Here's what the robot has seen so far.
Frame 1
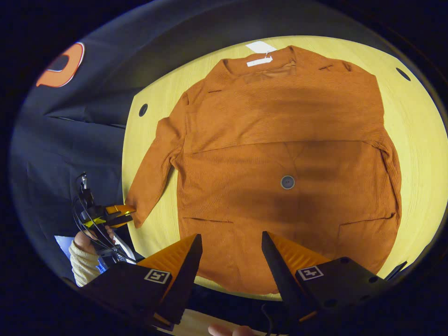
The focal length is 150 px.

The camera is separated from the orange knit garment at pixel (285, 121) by 20.5 cm.
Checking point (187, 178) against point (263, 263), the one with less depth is point (263, 263).
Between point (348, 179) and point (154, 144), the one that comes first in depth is point (348, 179).
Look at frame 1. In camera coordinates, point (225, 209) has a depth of 26.4 cm.
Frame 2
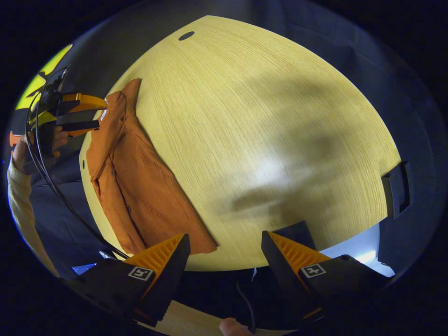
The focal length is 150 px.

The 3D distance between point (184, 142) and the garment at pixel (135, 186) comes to 17.9 cm.
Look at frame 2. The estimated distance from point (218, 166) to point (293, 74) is 20.3 cm.
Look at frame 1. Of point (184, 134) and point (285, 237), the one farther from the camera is point (184, 134).
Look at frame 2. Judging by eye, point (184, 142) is 24.8 cm from the camera.
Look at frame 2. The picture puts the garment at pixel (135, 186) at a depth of 30.5 cm.
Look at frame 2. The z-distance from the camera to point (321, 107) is 15.4 cm.
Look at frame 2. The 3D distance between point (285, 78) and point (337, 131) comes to 11.5 cm.
